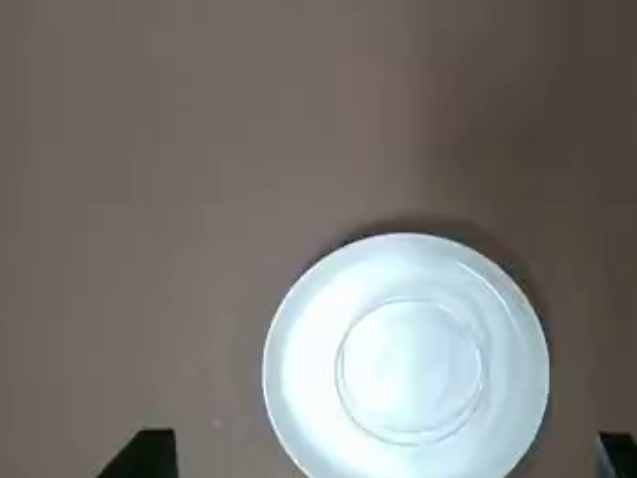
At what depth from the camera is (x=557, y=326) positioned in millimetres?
459

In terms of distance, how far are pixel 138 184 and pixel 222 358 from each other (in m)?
0.129

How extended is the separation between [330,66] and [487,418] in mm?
254

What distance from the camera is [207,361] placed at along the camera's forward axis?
50.0 cm

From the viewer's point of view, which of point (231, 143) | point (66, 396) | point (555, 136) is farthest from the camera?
point (66, 396)

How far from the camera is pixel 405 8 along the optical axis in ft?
1.491

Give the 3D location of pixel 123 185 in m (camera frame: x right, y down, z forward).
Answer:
(-0.127, -0.036, 0.496)

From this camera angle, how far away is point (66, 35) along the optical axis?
0.492m

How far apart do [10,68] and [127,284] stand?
16.2 centimetres

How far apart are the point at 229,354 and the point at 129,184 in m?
0.132

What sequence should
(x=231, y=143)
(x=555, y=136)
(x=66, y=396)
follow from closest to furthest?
(x=555, y=136), (x=231, y=143), (x=66, y=396)

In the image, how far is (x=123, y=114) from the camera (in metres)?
0.491

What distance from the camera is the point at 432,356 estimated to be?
18.51 inches

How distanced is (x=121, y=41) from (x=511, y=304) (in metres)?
0.309

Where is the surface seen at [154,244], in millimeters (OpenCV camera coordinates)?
(-107, 3, 497)

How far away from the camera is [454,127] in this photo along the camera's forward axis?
0.457m

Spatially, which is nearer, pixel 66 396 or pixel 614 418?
pixel 614 418

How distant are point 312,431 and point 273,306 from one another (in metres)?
0.087

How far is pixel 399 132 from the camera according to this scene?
46.3 centimetres

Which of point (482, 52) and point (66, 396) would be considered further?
point (66, 396)

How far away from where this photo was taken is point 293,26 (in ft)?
1.533

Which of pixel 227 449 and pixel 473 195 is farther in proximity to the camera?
pixel 227 449

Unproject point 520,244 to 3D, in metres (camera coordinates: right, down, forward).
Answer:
(0.134, 0.004, 0.458)
